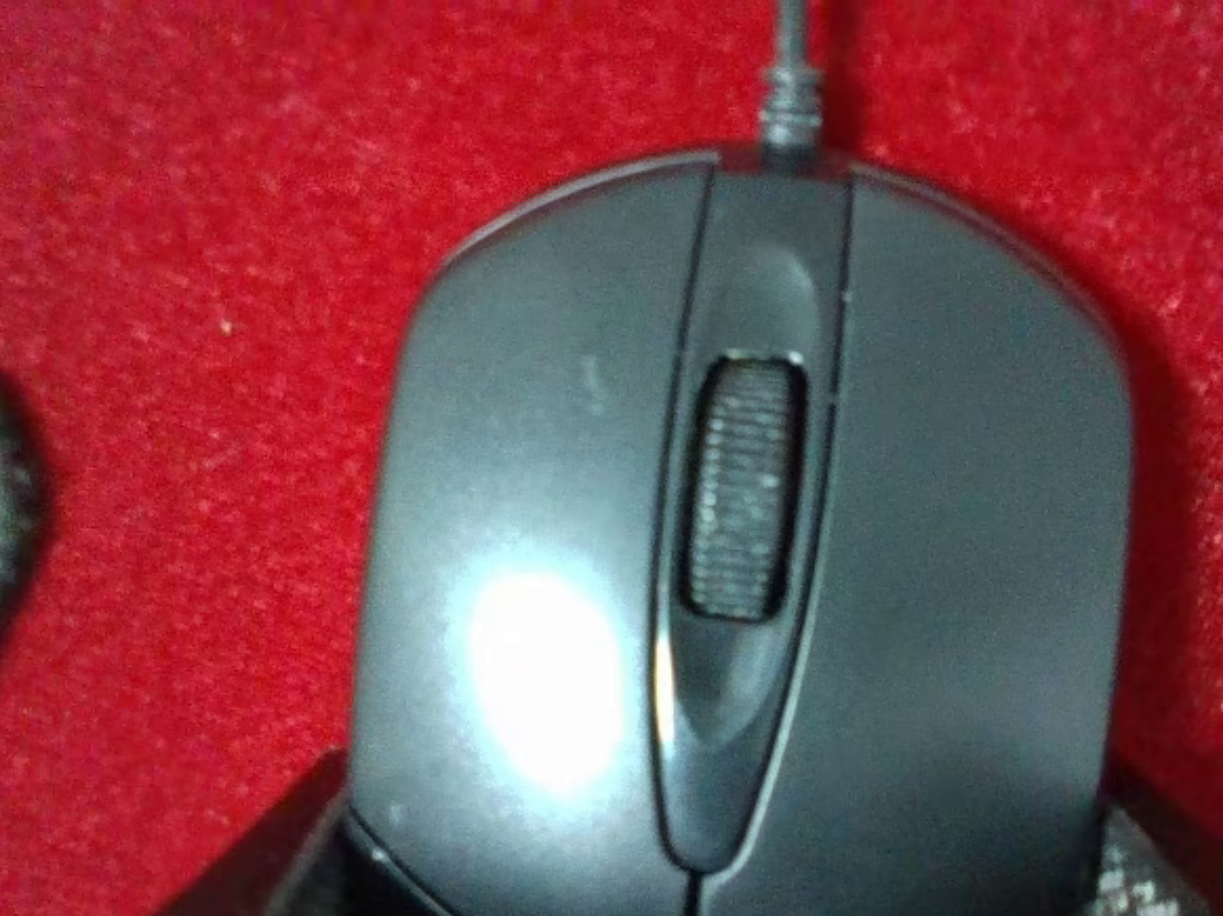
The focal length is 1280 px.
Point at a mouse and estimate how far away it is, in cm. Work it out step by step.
Pixel: (739, 622)
Edges: (372, 544), (1118, 614)
Size in the image = sqrt((1118 - 372)**2 + (614 - 544)**2) = 749 px
True size ~ 5.6 cm
Distance = focal length * true size / size in the image = 1280 * 5.6 / 749 = 9.6 cm
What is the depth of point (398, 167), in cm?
11.7
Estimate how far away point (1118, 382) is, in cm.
9.8
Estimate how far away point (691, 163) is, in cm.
10.0
